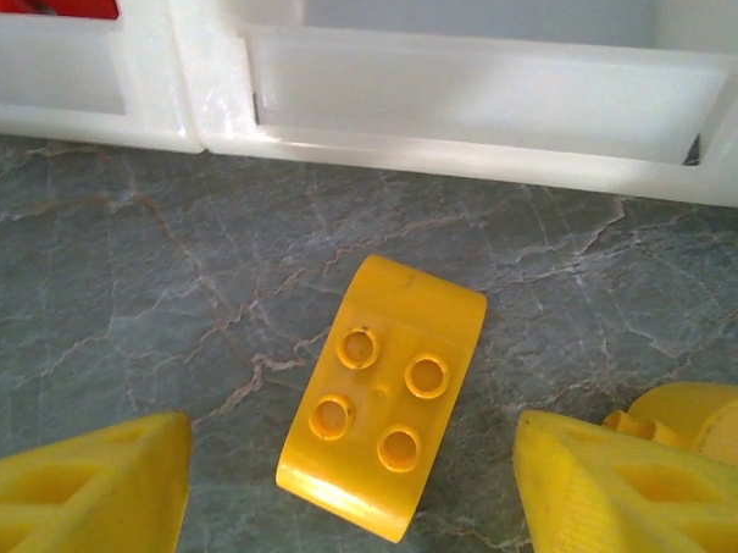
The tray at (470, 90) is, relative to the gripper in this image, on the right.
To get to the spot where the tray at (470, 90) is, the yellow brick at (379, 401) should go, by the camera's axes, 1.7 cm right, 6.4 cm up and 1.0 cm back.
